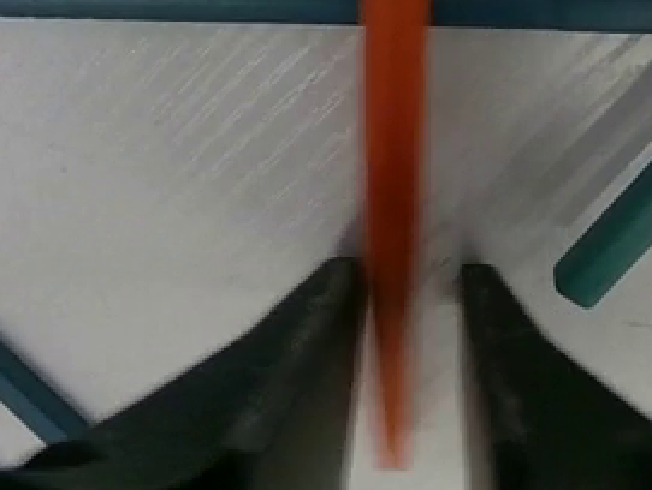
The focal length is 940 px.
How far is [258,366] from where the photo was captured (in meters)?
0.101

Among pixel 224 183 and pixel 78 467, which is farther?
pixel 224 183

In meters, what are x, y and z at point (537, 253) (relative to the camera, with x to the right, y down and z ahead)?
(0.033, 0.001, 0.143)

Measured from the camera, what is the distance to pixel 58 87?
5.34 inches

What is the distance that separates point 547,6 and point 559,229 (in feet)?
0.122

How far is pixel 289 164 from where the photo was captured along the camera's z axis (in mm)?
139

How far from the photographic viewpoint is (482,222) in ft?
0.463

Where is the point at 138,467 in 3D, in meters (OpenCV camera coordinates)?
(-0.014, 0.016, 0.073)

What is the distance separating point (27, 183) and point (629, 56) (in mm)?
90

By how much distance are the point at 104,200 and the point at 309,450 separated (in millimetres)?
60

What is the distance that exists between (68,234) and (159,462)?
0.275 ft

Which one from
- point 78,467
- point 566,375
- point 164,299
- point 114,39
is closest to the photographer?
point 78,467

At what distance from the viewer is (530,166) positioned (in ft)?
0.440

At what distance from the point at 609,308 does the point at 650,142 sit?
3.1 cm

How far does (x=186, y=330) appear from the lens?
0.161m

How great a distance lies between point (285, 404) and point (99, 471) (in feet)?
0.076

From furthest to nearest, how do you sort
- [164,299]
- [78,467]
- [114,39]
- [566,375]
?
[164,299], [114,39], [566,375], [78,467]

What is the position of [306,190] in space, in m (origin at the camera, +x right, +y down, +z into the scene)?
(-0.003, -0.008, 0.141)

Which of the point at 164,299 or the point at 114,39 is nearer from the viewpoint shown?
the point at 114,39

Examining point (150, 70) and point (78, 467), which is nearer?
point (78, 467)

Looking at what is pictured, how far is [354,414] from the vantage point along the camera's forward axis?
163 mm

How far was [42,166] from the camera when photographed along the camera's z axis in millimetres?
144

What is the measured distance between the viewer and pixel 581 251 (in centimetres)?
13.0
